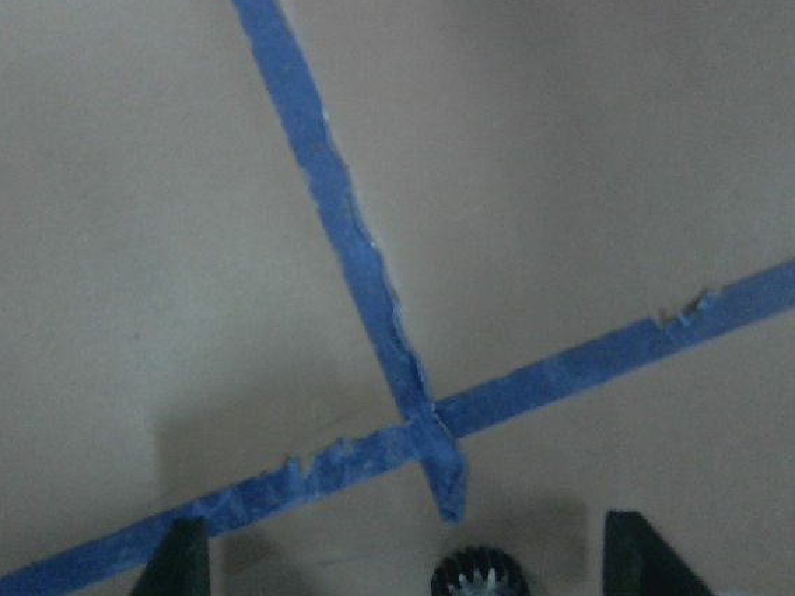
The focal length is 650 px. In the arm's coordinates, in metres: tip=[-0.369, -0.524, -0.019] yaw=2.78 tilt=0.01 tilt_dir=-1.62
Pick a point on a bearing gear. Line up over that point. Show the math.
Bearing gear: at (480, 595)
Spot straight below the gripper: (401, 528)
Gap right in the picture ≈ 0.017 m
Gap up in the picture ≈ -0.008 m
Picture right, in the arm's axes = (cos(yaw), sin(yaw)) = (cos(2.78), sin(2.78)) = (-0.935, 0.354)
Picture up, in the arm's axes = (-sin(yaw), cos(yaw)) = (-0.354, -0.935)
Move = gap right · picture right + gap up · picture up = 0.017 · (-0.935, 0.354) + (-0.008) · (-0.354, -0.935) = (-0.013, 0.013) m
New position = tip + move = (-0.369, -0.524) + (-0.013, 0.013) = (-0.382, -0.511) m
Length of the move = √((-0.013)² + 0.013²) = 0.018 m
Lined up before the move (within 0.02 m)? 0.018 < 0.02, so yes
